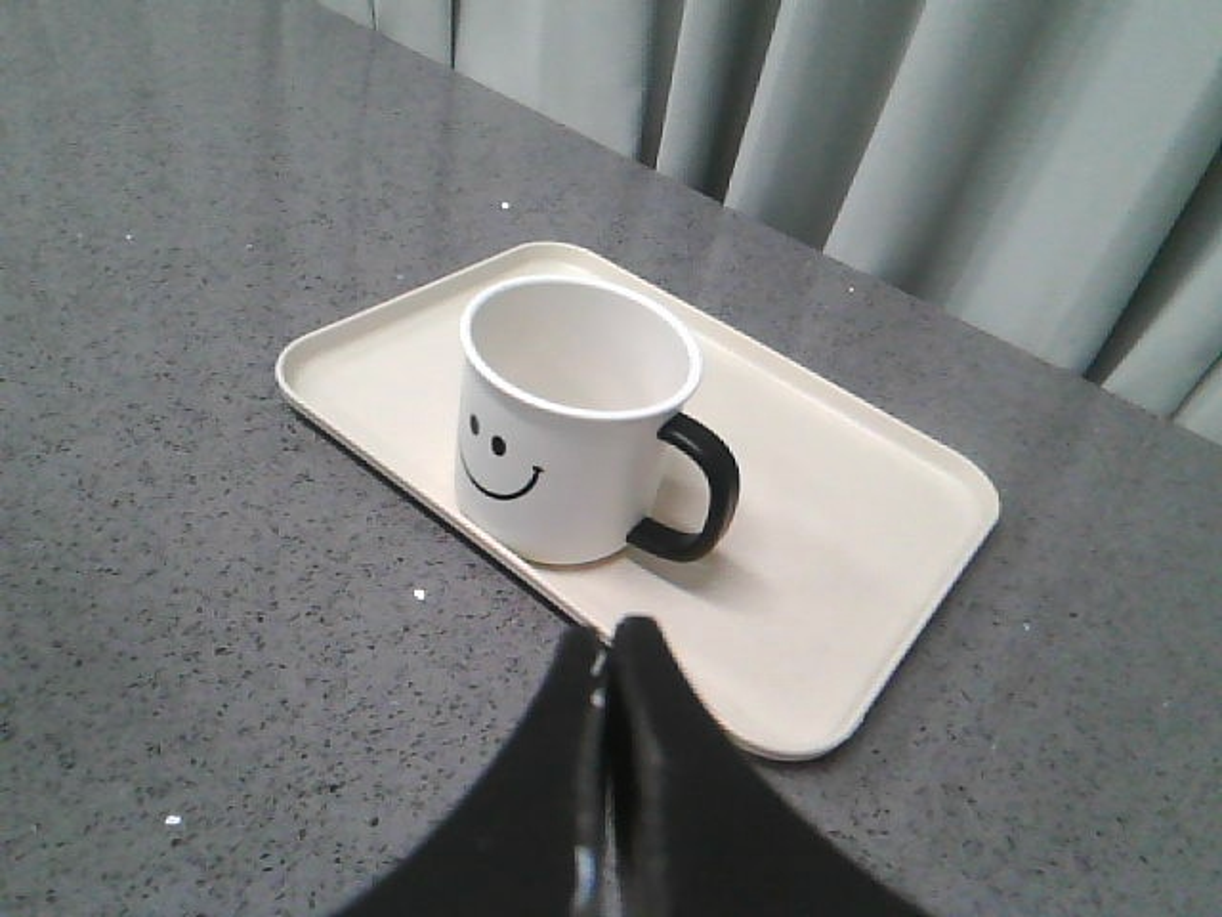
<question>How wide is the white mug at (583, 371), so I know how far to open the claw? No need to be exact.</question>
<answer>9 cm</answer>
